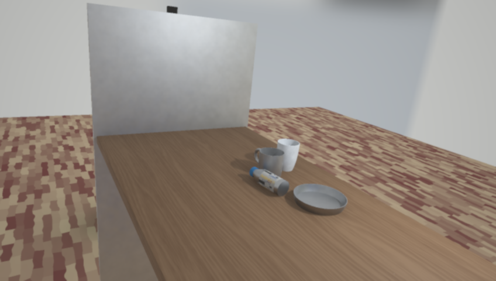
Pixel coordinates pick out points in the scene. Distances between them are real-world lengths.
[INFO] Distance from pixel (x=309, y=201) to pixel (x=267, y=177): 131 mm
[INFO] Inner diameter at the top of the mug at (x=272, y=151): 76 mm
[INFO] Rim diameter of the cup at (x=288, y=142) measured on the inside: 69 mm
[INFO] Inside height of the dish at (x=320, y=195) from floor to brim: 21 mm
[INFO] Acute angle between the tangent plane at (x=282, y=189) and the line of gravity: 0 degrees
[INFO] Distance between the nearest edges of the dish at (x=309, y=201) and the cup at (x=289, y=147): 133 mm
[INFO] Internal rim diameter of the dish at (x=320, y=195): 140 mm
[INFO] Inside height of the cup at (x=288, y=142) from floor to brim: 88 mm
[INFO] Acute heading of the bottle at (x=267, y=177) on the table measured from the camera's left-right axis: 51 degrees
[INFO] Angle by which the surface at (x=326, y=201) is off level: 0 degrees
